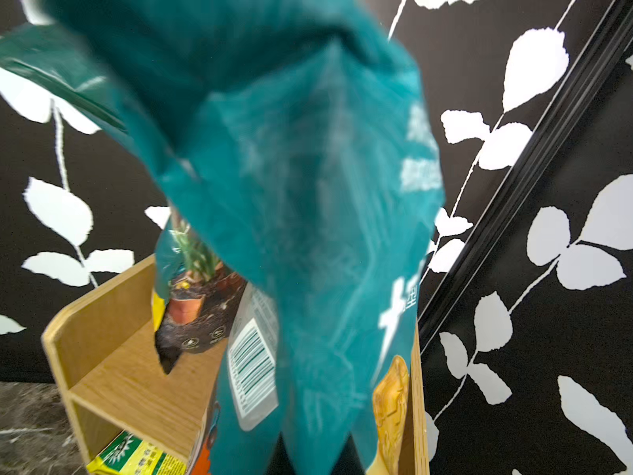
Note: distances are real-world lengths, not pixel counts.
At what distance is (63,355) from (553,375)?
584 mm

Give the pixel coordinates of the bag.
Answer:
[306,206]

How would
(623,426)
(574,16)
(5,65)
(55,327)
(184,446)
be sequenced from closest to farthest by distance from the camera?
(184,446) → (5,65) → (55,327) → (623,426) → (574,16)

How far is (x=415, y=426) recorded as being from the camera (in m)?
0.225

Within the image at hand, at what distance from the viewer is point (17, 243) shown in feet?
1.324

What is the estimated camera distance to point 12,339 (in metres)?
0.484

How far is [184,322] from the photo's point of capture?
0.246 metres

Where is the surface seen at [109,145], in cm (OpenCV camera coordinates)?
(-28.3, -11.7, 35.8)

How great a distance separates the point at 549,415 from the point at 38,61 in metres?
0.635

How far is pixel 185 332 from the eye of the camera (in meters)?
0.255

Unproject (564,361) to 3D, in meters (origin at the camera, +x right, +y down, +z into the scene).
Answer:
(0.344, 0.160, 0.372)

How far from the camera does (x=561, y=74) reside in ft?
1.322

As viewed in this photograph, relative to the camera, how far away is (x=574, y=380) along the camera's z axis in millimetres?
357

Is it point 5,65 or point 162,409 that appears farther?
point 162,409

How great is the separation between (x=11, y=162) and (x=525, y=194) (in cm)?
77.3

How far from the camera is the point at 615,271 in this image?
34.0 centimetres

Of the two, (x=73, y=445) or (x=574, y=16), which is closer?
(x=574, y=16)

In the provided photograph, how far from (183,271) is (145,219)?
0.253 meters
